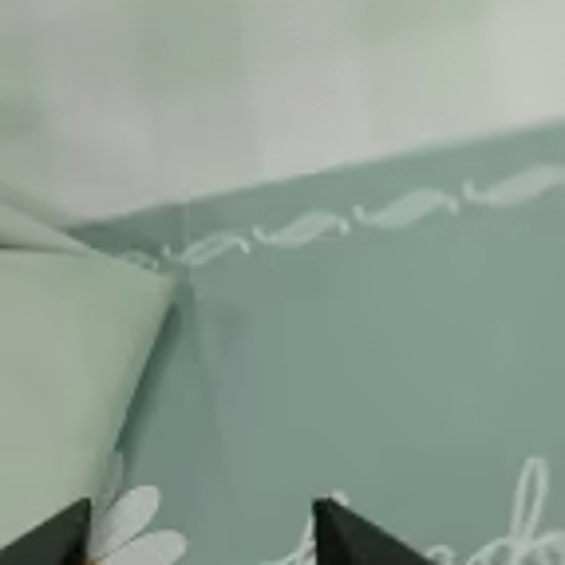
Q1. Now determine: pixel (x=108, y=171) or pixel (x=519, y=523), which is farther from the camera?
A: pixel (x=108, y=171)
B: pixel (x=519, y=523)
A1. A

Q2. Checking: how far is pixel (x=116, y=199) from my camera right now?
A: 174 mm
B: 357 mm
C: 249 mm
A2. B

Q3. How far is pixel (x=179, y=258) from pixel (x=519, y=523)?
A: 241 mm
B: 97 mm
C: 153 mm
D: 62 mm
A3. C

Q4. Looking at this photo, what's the depth of pixel (x=250, y=69)?
A: 342 mm
B: 690 mm
C: 1391 mm
A4. A

Q5. Distance between pixel (x=250, y=69) and pixel (x=108, y=171) please
A: 241 mm
B: 69 mm
C: 129 mm
A5. B

